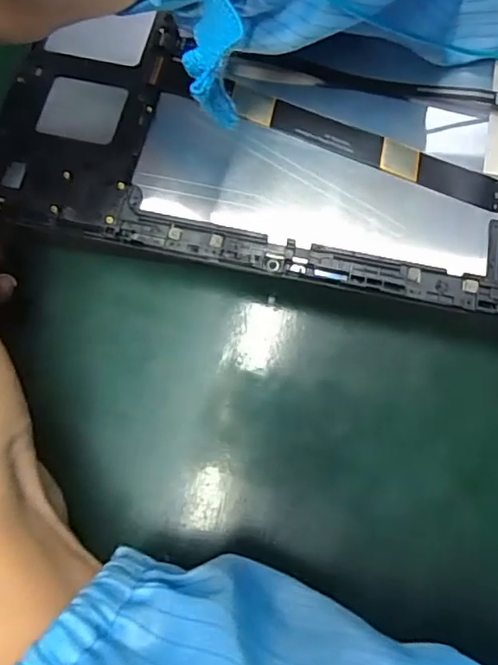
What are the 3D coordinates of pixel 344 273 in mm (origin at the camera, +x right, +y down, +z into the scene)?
(35, -22, 209)

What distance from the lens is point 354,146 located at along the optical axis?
0.726 feet

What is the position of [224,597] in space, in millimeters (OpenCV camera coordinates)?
(-6, 64, 151)

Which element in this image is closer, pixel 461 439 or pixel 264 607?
pixel 264 607

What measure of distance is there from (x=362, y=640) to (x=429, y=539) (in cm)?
6.9

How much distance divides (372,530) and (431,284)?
0.303ft

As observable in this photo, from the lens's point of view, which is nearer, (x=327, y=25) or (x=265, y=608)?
(x=265, y=608)

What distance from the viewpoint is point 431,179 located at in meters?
0.22

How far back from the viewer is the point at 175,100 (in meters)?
0.23

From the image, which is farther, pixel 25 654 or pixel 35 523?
pixel 35 523

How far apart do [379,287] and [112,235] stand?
10.1 cm

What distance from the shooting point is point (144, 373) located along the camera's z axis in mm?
230

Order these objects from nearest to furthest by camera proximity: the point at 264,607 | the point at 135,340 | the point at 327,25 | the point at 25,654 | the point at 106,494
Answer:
the point at 25,654 < the point at 264,607 < the point at 327,25 < the point at 106,494 < the point at 135,340

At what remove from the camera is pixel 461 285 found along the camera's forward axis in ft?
0.68

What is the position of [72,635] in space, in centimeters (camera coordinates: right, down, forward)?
(-4.0, 6.9, 14.5)

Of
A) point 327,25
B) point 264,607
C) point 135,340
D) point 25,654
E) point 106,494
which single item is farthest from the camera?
point 135,340

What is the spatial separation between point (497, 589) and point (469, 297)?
0.10 m

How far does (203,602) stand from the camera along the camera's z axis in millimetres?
150

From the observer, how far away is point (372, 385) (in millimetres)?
229

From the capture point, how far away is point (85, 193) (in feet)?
0.72

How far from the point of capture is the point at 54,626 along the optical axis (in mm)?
146

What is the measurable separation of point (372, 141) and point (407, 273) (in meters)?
0.06

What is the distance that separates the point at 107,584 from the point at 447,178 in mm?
179
